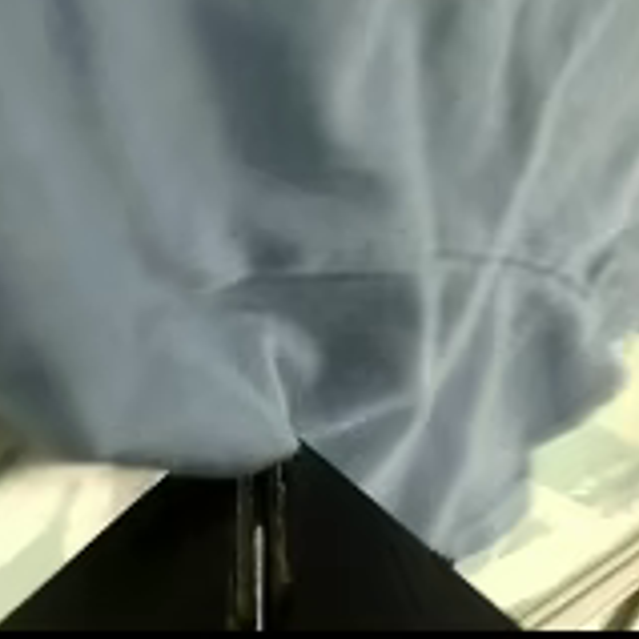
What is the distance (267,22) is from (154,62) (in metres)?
0.020

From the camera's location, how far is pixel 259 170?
0.518 feet

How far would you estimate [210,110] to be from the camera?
14.3 cm

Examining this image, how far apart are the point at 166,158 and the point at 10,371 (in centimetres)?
3.8

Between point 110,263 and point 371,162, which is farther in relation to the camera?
point 371,162

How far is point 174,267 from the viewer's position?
15.0cm

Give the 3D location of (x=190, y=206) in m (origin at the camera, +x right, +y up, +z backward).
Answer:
(-0.020, 0.017, -0.147)

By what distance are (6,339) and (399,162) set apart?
81 millimetres

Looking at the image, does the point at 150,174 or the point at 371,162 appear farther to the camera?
the point at 371,162

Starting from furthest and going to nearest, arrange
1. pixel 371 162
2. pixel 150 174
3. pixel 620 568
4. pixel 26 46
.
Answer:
1. pixel 620 568
2. pixel 371 162
3. pixel 150 174
4. pixel 26 46

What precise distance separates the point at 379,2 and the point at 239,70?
2.7cm

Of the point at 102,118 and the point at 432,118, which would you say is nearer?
the point at 102,118

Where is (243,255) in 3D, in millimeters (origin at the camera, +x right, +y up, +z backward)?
(-13, 11, -164)

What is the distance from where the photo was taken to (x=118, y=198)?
0.135 m

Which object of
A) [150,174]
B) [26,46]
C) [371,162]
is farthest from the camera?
[371,162]

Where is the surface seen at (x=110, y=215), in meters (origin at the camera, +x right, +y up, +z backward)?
(-0.029, 0.015, -0.135)

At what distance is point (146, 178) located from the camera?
0.137 meters

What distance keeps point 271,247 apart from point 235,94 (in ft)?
0.103

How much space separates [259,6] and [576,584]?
0.378m

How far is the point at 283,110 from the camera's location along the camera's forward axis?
15.1 cm

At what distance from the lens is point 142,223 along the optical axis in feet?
0.461

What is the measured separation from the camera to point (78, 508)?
0.162m

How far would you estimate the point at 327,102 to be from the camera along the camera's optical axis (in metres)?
0.154
